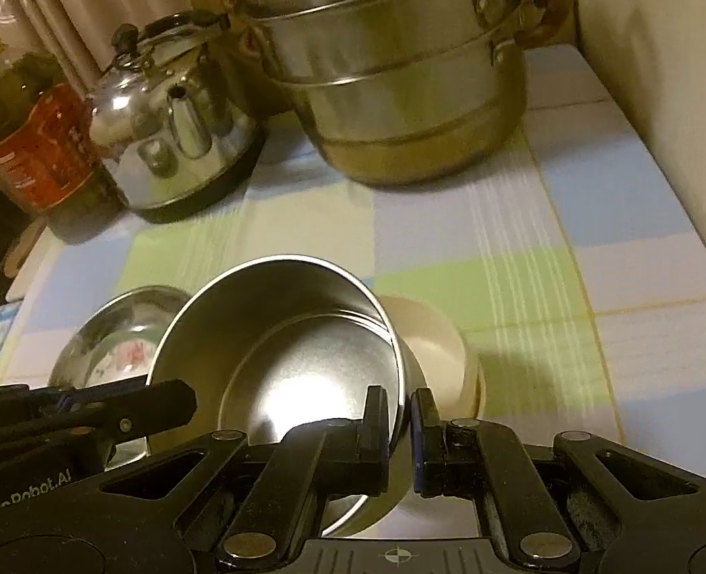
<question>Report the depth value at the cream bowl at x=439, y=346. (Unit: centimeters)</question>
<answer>27.9 centimeters</answer>
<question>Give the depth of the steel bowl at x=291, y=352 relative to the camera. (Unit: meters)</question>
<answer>0.202 meters</answer>
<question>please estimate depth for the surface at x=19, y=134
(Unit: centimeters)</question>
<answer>55.1 centimeters</answer>
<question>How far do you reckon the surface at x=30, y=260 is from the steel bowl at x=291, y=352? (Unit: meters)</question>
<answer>1.682 meters</answer>
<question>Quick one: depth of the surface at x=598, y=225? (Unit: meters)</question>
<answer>0.407 meters</answer>
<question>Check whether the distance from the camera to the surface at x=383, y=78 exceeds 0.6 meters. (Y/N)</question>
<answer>N</answer>
